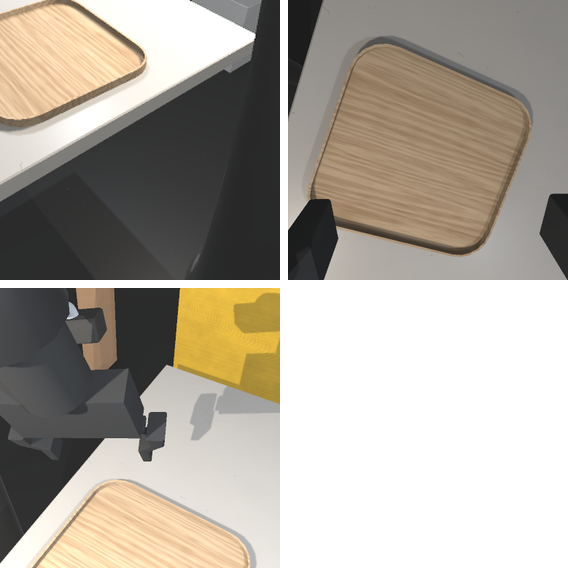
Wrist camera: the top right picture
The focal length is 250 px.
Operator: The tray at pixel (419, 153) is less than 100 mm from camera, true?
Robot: No
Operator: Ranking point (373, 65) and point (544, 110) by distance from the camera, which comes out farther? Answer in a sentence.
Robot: The more distant is point (544, 110).
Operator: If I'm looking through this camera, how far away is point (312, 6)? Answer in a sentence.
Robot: I'd say 1092 mm.
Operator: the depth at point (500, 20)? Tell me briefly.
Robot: Maybe 341 mm.
